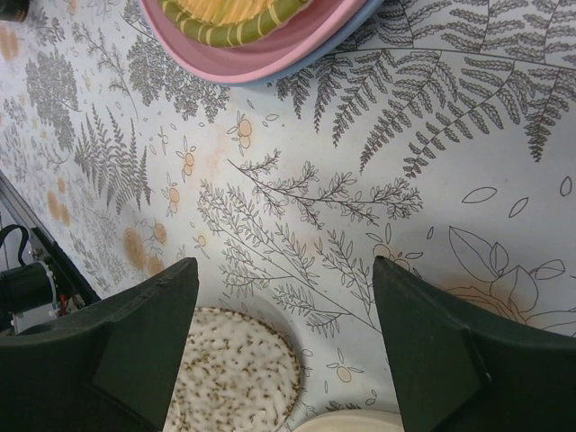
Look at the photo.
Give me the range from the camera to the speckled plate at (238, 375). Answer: Around 22.9 centimeters.
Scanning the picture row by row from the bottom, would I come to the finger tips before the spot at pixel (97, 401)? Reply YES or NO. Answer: NO.
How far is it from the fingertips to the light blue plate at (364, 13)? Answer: Around 9.7 centimeters.
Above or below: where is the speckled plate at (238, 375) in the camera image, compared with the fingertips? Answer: Below.
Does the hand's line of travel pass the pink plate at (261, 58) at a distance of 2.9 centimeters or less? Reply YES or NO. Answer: NO.
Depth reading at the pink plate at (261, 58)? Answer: Around 14.9 centimeters.
